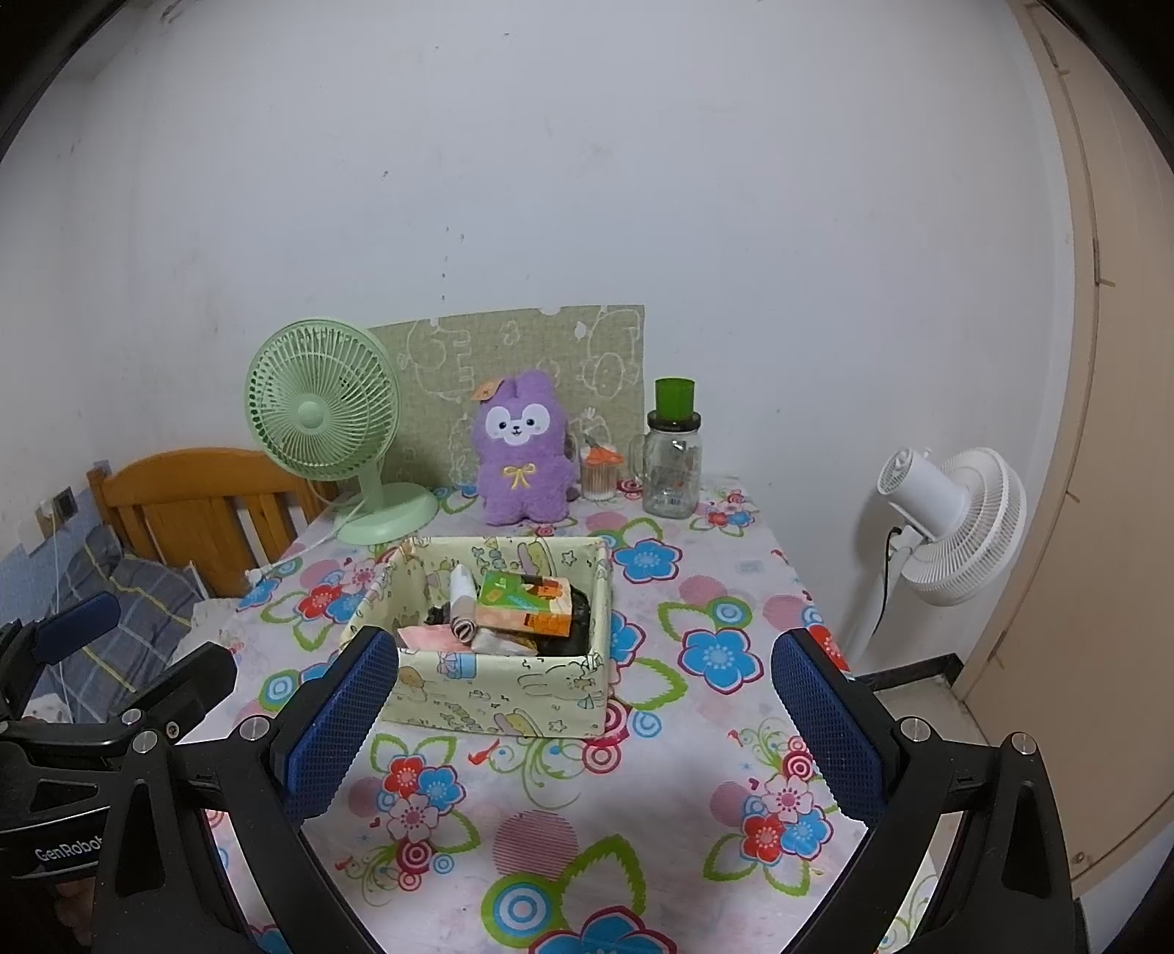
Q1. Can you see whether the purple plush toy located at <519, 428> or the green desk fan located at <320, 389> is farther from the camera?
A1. purple plush toy

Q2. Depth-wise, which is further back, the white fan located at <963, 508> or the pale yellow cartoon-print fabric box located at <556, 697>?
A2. white fan

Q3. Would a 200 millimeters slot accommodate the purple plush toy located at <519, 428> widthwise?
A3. yes

